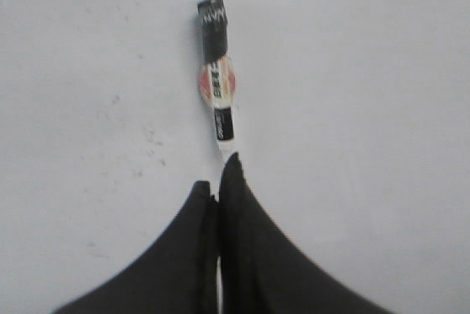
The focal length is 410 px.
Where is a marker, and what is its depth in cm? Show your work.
Pixel: (216, 77)
Opposite edges: (199, 79), (234, 78)
Span in the image = sqrt((234 - 199)^2 + (79 - 78)^2) = 35 px
Physical span ≈ 2.8 cm
Depth = focal length * physical span / span in the image = 410 * 2.8 / 35 = 32.8 cm
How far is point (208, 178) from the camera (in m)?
0.37
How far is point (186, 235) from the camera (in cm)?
9.1
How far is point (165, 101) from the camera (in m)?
0.34
